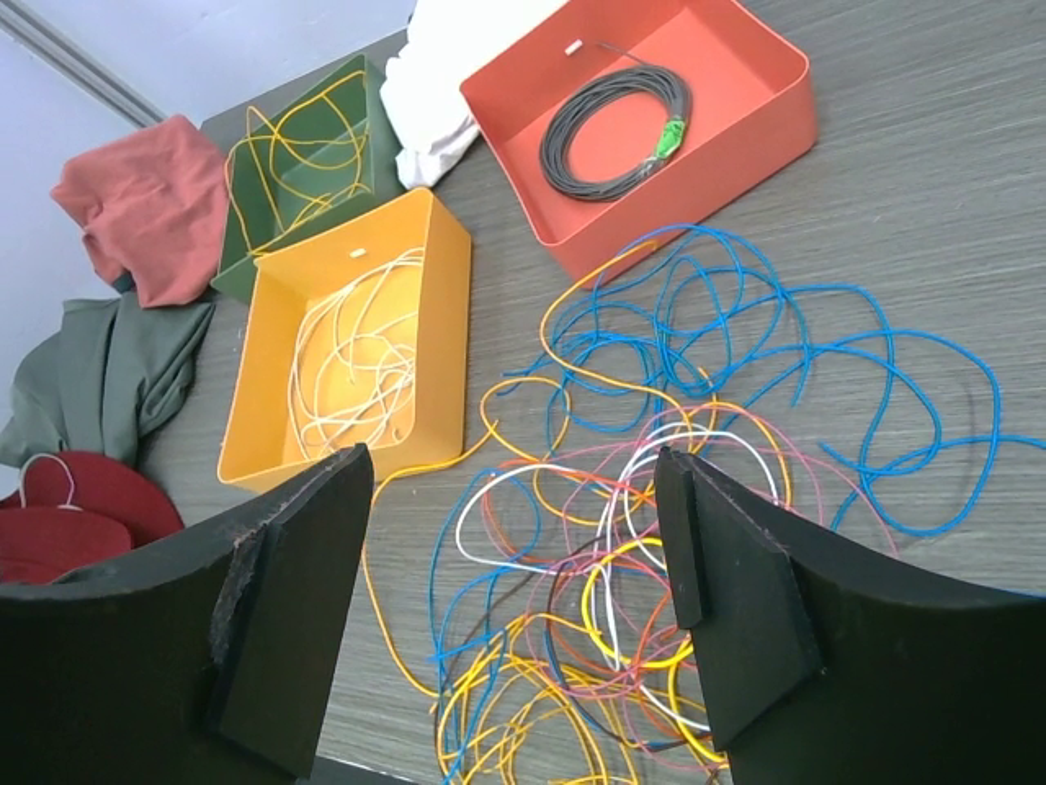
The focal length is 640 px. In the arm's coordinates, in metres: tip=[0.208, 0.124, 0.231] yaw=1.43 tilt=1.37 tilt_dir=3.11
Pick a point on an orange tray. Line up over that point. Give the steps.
Orange tray: pixel (754, 123)
Spot straight below the gripper: (737, 601)
Error right in the picture ≈ 0.060 m
Error up in the picture ≈ 0.250 m
Picture right, in the arm's axes = (cos(yaw), sin(yaw)) = (cos(1.43), sin(1.43)) = (0.140, 0.990)
Picture up, in the arm's axes = (-sin(yaw), cos(yaw)) = (-0.990, 0.140)
Move = error right × picture right + error up × picture up = 0.060 × (0.140, 0.990) + 0.250 × (-0.990, 0.140) = (-0.239, 0.094) m
Goal = tip + move = (0.208, 0.124) + (-0.239, 0.094) = (-0.031, 0.218) m
Distance to move = √((-0.239)² + 0.094²) = 0.257 m
Lined up to begin with (within 0.02 m)? 0.257 ≥ 0.02, so no
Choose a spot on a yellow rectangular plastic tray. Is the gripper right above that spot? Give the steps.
Yellow rectangular plastic tray: pixel (314, 269)
Spot straight below the gripper: (737, 601)
Error right in the picture ≈ -0.300 m
Error up in the picture ≈ 0.288 m
Picture right, in the arm's axes = (cos(yaw), sin(yaw)) = (cos(1.43), sin(1.43)) = (0.140, 0.990)
Picture up, in the arm's axes = (-sin(yaw), cos(yaw)) = (-0.990, 0.140)
Move = error right × picture right + error up × picture up = -0.300 × (0.140, 0.990) + 0.288 × (-0.990, 0.140) = (-0.327, -0.257) m
Goal = tip + move = (0.208, 0.124) + (-0.327, -0.257) = (-0.119, -0.133) m
Distance to move = √((-0.327)² + (-0.257)²) = 0.416 m
Lined up (within 0.02 m)? 0.416 ≥ 0.02, so no
